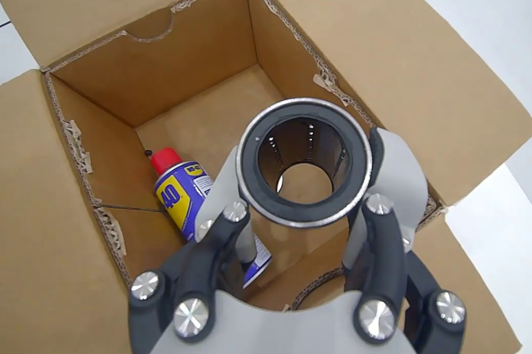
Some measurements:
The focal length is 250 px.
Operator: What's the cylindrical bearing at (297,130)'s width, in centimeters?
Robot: about 5.1 cm
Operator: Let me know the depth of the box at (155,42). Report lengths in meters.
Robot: about 0.267 m
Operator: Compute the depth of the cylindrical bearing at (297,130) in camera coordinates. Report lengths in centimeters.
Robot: about 11.1 cm
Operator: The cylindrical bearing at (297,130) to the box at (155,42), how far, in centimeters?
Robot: about 24.8 cm
